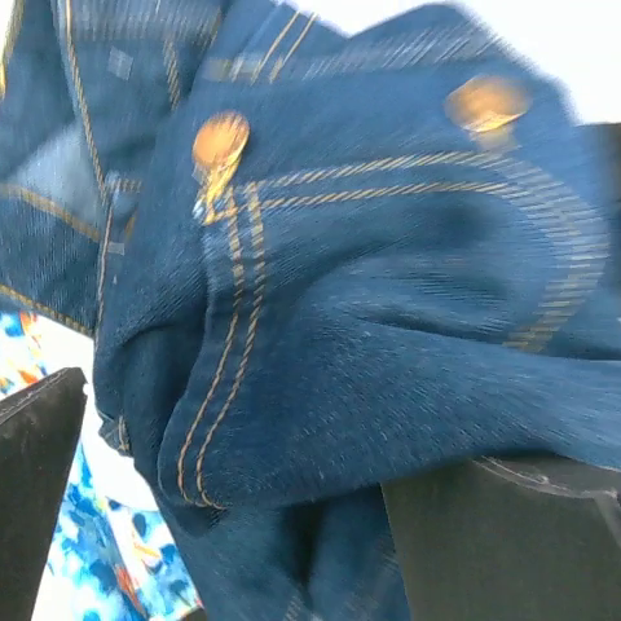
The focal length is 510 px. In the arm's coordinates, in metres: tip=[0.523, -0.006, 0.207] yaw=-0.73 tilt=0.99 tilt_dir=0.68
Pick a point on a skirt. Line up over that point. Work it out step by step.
Skirt: pixel (368, 298)
Going straight down, the gripper lands at: (219, 380)
Error right in the image ~ 0.020 m
Error up in the image ~ 0.018 m
Image right, in the arm's axes = (cos(yaw), sin(yaw)) = (cos(-0.73), sin(-0.73)) = (0.745, -0.667)
Image up, in the arm's axes = (-sin(yaw), cos(yaw)) = (0.667, 0.745)
Move = error right * image right + error up * image up = 0.020 * (0.745, -0.667) + 0.018 * (0.667, 0.745) = (0.027, 0.000) m
New position = tip + move = (0.523, -0.006) + (0.027, 0.000) = (0.550, -0.006) m
Distance to move = sqrt(0.027**2 + 0.000**2) = 0.027 m
Lined up before the move (within 0.02 m)? 0.027 >= 0.02, so no
